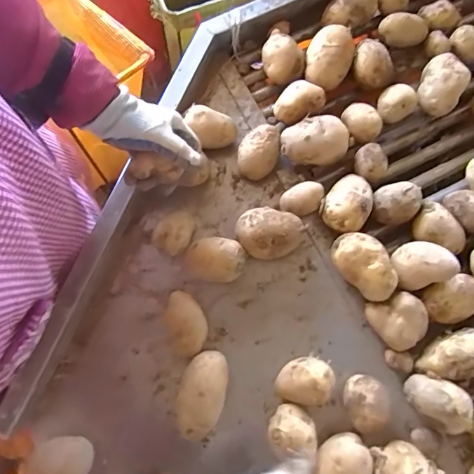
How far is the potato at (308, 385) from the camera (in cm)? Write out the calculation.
Opposite edges: (274, 382), (335, 382)
Physical size ≈ 7.1 cm
Size in pixels = 335 − 274 = 61 px
Focal length ≈ 420 px
Distance from the camera = focal length × physical size ÷ size in pixels = 420 × 7.1 ÷ 61 = 48.9 cm
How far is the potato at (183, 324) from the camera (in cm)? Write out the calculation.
Opposite edges: (175, 290), (195, 355)
Physical size ≈ 8.3 cm
Size in pixels = √((195 − 175)² + (355 − 290)²) = 68 px
Distance from the camera = focal length × physical size ÷ size in pixels = 420 × 8.3 ÷ 68 = 51.3 cm
